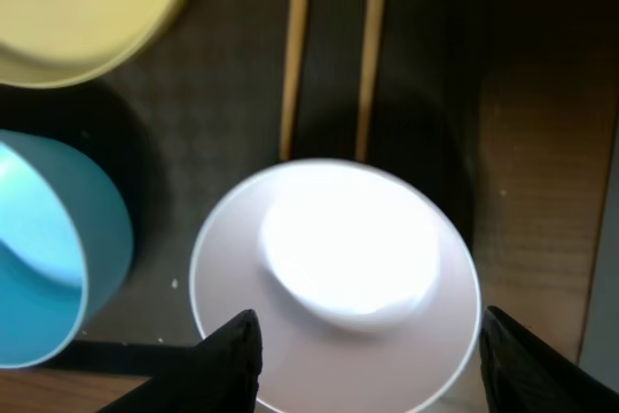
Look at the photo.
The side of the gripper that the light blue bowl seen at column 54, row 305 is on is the left.
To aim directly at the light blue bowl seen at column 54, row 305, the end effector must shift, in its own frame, down.
